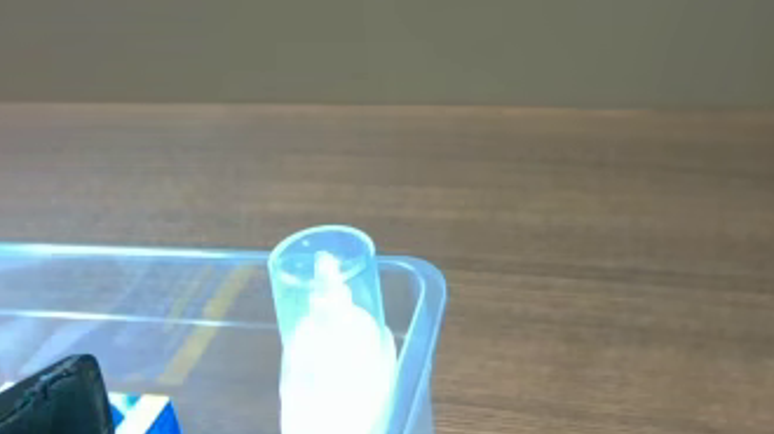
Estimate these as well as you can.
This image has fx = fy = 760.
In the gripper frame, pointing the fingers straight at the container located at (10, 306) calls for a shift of 20.5 cm to the left and 13.3 cm down.
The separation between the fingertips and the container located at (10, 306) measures 30.4 cm.
